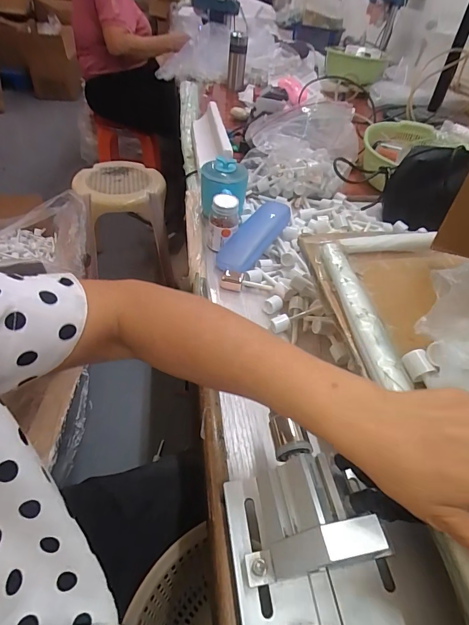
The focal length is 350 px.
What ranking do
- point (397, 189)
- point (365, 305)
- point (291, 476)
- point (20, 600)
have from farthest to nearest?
point (397, 189) > point (365, 305) > point (291, 476) > point (20, 600)

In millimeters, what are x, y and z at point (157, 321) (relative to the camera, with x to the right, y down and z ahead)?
(-55, 6, 251)

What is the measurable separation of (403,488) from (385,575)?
4.46 inches

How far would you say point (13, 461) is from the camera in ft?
0.603

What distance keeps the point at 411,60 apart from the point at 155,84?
117.8cm

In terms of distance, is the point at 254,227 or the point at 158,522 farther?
the point at 254,227

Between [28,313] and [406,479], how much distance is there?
234 millimetres

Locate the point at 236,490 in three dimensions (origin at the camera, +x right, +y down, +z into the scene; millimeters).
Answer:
(1, 151, 299)

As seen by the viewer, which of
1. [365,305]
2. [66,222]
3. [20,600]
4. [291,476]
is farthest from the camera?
[66,222]

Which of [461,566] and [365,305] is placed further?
[365,305]

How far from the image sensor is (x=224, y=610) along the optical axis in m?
0.261

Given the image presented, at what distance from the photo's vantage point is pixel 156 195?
1277 millimetres

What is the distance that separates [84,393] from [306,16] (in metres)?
2.174

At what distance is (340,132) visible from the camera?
2.214ft

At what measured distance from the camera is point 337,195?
0.681m

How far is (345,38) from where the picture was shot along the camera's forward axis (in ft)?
5.918

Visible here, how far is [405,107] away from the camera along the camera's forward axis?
117.0 centimetres

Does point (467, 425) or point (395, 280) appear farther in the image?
point (395, 280)

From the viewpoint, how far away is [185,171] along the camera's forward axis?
880 millimetres

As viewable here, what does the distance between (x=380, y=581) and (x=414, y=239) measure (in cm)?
34.5

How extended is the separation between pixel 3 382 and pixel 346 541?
9.02 inches

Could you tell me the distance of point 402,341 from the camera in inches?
13.28

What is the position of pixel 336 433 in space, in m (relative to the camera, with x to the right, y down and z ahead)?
(0.060, 0.071, 0.207)
